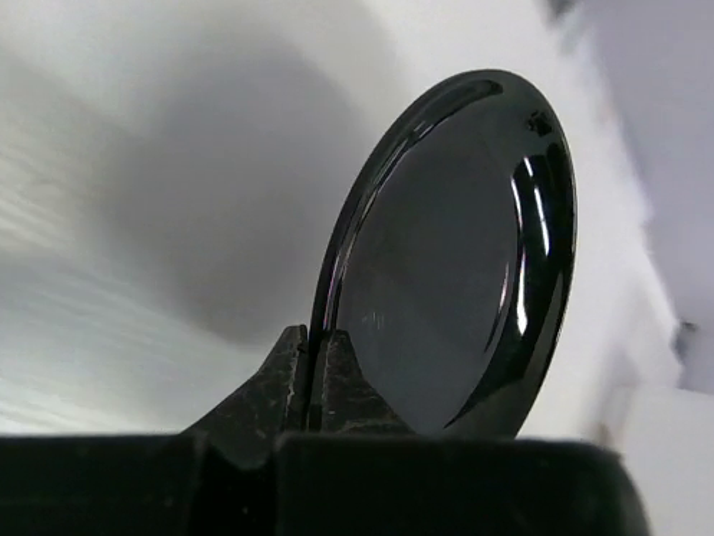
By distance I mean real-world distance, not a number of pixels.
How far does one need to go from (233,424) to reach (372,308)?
3.38 inches

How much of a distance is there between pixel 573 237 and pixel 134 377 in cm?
18.0

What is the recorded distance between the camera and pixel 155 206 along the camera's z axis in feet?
0.612

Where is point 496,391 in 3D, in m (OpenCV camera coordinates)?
(0.055, 0.049, 0.222)

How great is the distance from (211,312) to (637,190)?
503 mm

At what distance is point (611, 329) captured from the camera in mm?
576

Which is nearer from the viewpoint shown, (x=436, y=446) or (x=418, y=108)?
(x=436, y=446)

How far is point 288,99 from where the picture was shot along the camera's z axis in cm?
22.1

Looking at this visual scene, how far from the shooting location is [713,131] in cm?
49.4

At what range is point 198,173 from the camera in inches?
7.75

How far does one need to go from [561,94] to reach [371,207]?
1.022 ft

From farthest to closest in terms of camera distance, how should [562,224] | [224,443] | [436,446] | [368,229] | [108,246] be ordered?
[562,224] > [108,246] > [368,229] > [224,443] > [436,446]

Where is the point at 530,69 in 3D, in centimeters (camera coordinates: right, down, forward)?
(11.1, -12.7, 36.5)

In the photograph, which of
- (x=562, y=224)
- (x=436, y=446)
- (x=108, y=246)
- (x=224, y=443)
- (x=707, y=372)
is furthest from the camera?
(x=707, y=372)

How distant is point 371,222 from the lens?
15.4 centimetres

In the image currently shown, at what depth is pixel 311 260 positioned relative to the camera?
24.5 cm

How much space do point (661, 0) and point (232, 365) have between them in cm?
37.7

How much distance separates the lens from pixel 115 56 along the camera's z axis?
169 mm

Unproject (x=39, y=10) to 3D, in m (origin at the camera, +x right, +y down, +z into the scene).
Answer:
(-0.087, -0.071, 0.152)

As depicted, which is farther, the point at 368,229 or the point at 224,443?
the point at 368,229

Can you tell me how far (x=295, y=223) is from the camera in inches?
9.21

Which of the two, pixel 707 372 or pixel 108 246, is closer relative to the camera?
pixel 108 246

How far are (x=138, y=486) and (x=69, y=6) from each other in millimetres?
167
